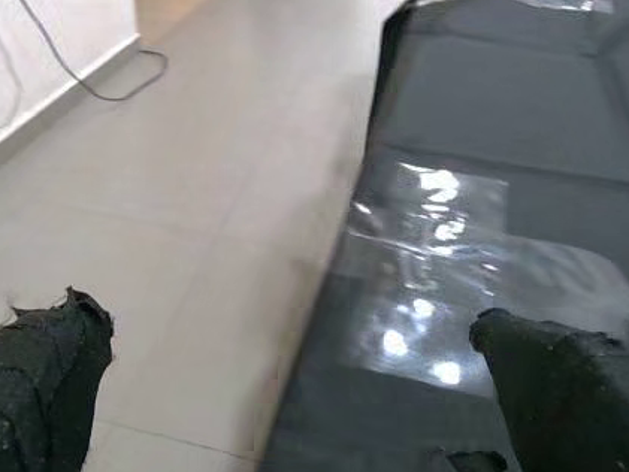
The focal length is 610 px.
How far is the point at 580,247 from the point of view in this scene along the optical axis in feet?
1.030

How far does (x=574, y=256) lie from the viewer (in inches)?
12.13

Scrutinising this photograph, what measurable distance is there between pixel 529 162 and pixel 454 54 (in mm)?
166

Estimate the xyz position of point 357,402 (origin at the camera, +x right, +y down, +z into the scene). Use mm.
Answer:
(15, 61, 225)

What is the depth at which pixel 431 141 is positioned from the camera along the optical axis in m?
0.389

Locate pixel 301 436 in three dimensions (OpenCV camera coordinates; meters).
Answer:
(-0.005, 0.070, 0.211)

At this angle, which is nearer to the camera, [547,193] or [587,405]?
[587,405]

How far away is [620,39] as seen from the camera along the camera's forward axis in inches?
21.87

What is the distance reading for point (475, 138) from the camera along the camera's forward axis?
397 mm

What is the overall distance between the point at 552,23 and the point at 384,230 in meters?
0.381

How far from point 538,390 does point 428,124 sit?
335mm

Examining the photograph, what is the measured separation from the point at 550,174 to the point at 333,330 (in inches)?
7.48

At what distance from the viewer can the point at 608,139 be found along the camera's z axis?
1.330 ft

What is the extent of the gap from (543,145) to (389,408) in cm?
23.9

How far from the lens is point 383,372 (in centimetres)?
23.6

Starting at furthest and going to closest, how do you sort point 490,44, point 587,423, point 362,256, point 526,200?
1. point 490,44
2. point 526,200
3. point 362,256
4. point 587,423

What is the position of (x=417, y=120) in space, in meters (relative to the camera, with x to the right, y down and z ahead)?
(0.067, -0.077, 0.410)

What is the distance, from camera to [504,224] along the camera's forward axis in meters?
0.324

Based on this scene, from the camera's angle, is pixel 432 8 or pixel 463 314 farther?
pixel 432 8

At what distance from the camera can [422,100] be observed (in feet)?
1.427

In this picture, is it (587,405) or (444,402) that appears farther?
(444,402)

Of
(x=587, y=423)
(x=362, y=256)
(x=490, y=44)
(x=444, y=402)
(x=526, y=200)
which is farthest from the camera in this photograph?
(x=490, y=44)
